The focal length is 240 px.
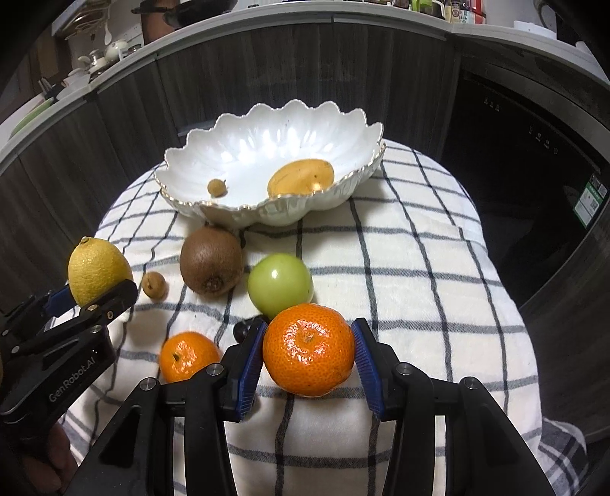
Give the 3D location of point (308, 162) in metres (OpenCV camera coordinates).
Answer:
(0.000, -0.110, 0.243)

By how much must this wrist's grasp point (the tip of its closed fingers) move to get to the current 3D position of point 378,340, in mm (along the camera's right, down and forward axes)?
(52, 22, 37)

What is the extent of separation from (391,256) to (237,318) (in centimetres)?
14.9

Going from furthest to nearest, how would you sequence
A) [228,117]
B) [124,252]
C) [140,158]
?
1. [140,158]
2. [228,117]
3. [124,252]

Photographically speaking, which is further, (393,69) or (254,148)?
(393,69)

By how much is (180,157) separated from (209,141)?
63mm

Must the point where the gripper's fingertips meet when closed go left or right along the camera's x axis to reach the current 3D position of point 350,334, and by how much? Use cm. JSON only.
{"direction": "right", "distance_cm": 1.8}

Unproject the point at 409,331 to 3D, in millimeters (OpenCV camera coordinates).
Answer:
(79, 54, 167)

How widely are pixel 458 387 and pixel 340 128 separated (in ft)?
1.13

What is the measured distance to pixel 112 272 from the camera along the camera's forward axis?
0.383 ft

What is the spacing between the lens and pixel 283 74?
21.83 inches

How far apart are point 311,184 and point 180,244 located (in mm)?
159

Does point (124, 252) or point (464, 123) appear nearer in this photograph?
point (124, 252)

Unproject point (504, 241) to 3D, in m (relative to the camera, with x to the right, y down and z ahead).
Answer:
(0.556, -0.060, 0.496)

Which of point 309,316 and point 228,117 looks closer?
point 309,316

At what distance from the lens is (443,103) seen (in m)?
0.56

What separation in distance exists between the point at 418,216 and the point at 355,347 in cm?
20.0

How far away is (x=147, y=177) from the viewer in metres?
0.36

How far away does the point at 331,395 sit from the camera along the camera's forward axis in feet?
0.47

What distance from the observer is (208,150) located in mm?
313

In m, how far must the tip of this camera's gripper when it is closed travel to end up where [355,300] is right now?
0.07

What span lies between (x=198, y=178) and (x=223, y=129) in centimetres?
10.6

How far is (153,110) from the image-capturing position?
602mm

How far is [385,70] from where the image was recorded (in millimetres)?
516

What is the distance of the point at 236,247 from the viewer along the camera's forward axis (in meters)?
0.19

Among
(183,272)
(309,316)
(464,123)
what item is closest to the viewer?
(309,316)

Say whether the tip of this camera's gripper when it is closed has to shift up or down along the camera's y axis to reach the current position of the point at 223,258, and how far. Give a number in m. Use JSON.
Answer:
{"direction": "up", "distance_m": 0.040}
